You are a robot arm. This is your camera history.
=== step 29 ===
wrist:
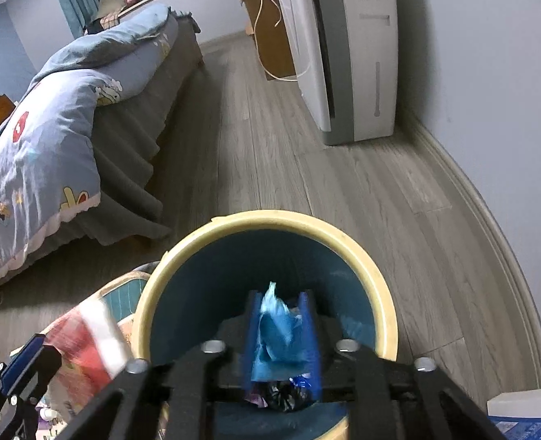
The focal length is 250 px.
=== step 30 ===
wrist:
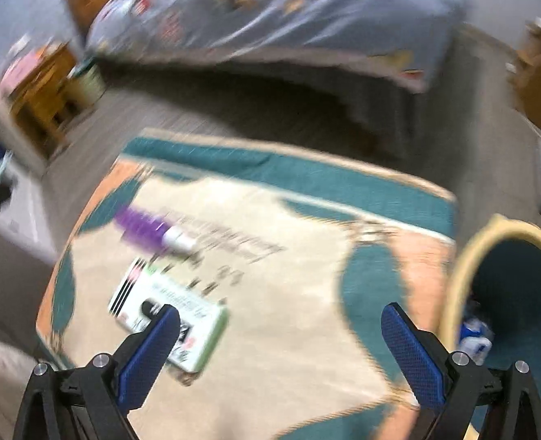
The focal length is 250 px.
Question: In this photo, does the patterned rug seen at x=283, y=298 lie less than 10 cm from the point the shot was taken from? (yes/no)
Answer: no

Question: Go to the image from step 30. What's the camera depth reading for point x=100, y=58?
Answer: 117.2 cm

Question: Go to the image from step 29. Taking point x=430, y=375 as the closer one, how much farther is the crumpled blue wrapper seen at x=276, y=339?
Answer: 5.3 cm

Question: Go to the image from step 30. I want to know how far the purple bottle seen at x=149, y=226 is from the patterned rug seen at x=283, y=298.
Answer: 17.0 cm

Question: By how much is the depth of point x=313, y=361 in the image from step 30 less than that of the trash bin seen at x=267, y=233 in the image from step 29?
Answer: 8.7 cm

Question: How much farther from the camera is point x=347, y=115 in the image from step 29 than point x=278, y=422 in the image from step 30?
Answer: 48.2 cm

